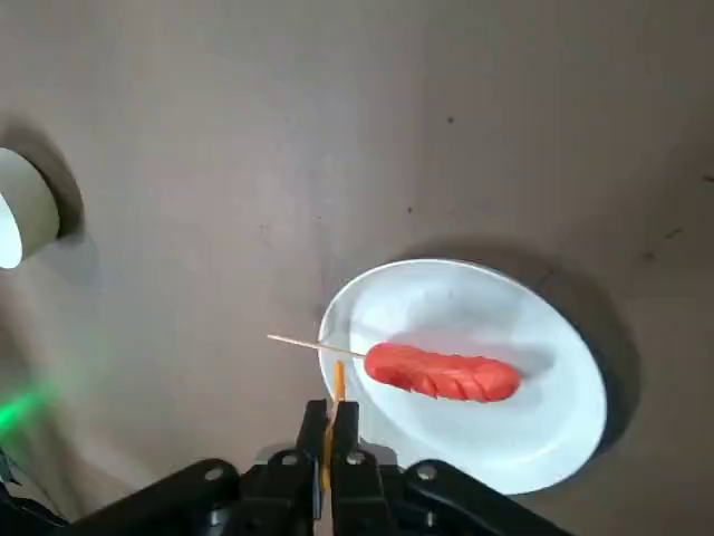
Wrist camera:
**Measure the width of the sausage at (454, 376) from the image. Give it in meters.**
roughly 0.026 m

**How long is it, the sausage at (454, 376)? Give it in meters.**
roughly 0.095 m

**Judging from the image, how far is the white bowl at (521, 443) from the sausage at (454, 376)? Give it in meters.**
roughly 0.078 m

